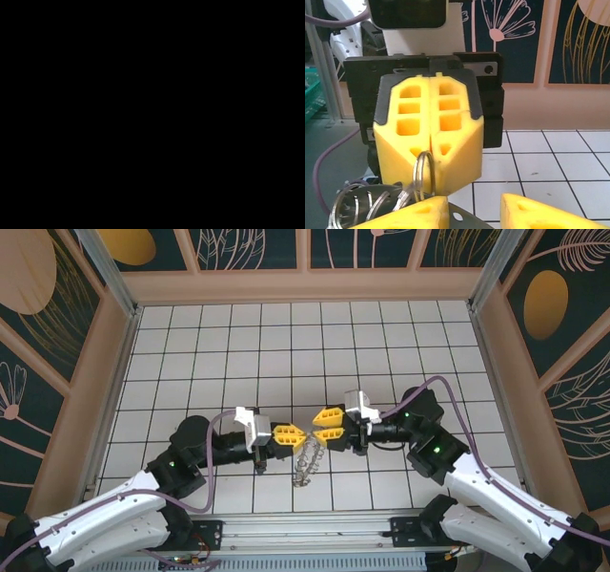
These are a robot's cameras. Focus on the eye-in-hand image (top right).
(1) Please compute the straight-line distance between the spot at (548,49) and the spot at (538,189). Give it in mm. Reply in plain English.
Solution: In the real scene, the spot at (548,49) and the spot at (538,189) are separated by 380 mm, point to point.
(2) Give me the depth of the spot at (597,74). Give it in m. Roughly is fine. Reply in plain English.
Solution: The distance between the lens and the spot at (597,74) is 0.72 m.
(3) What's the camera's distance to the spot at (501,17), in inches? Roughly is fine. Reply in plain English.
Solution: Looking through the camera, the spot at (501,17) is about 26 in away.
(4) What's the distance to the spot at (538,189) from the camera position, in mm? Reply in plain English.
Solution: The spot at (538,189) sits 517 mm from the camera.
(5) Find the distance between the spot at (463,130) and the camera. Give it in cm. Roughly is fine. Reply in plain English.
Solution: Along the camera's viewing axis, the spot at (463,130) is 11 cm out.
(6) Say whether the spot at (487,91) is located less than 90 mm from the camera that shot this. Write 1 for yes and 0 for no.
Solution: 0
